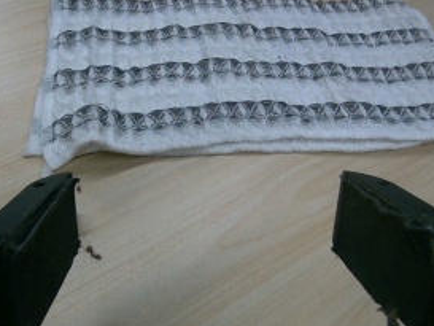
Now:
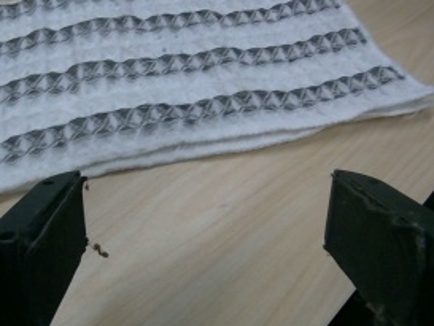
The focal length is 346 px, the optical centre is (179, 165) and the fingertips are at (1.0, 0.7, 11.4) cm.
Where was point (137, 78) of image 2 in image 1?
[257, 78]
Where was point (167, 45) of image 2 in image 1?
[282, 53]
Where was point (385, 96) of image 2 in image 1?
out of view
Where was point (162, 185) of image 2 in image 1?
[282, 169]
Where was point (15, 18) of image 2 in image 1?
[148, 13]
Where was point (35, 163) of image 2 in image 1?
[178, 134]
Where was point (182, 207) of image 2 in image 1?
[299, 190]
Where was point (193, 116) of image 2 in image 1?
[308, 116]
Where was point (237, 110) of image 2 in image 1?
[346, 116]
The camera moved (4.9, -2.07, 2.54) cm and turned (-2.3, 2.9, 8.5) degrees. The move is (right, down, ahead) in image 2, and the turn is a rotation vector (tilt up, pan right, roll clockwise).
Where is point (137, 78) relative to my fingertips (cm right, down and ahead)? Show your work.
Match in image 1: (257, 78)
Lens distortion: small
With the camera's turn undone = (257, 78) rotated by (2.3, -2.9, -8.5) degrees = (225, 55)
Shift in x = 225 - 137 = 88 px
Pixels from centre = 225 - 179 = 46 px
Depth = (focal length * move right - pixels from centre * move ahead) / shift = (346 * 4.9 - 46 * 2.54) / 88 = (1695.4 - 116.84) / 88 = 1578.56 / 88 = 17.9 cm
Right of the camera = (x - centre x) * depth / focal length = (137 - 179) * 17.9 / 346 = -2.2 cm
Down from the camera = (y - centre y) * depth / focal length = (78 - 165) * 17.9 / 346 = -4.5 cm
Offset = (right, down, depth) - fingertips = (-2.2, -4.5, 17.9) - (1.0, 0.7, 11.4) = (-3.2, -5.2, 6.5) cm
Between the fingers? no
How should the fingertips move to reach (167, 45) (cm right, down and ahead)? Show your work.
Match in image 1: (282, 53)
Lens distortion: small
With the camera's turn undone = (282, 53) rotated by (2.3, -2.9, -8.5) degrees = (246, 26)
Shift in x = 246 - 167 = 79 px
Pixels from centre = 246 - 179 = 67 px
Depth = (focal length * move right - pixels from centre * move ahead) / shift = (346 * 4.9 - 67 * 2.54) / 79 = (1695.4 - 170.18) / 79 = 1525.22 / 79 = 19.3 cm
Right of the camera = (x - centre x) * depth / focal length = (167 - 179) * 19.3 / 346 = -0.7 cm
Down from the camera = (y - centre y) * depth / focal length = (45 - 165) * 19.3 / 346 = -6.7 cm
Offset = (right, down, depth) - fingertips = (-0.7, -6.7, 19.3) - (1.0, 0.7, 11.4) = (-1.7, -7.4, 7.9) cm
Between the fingers? no
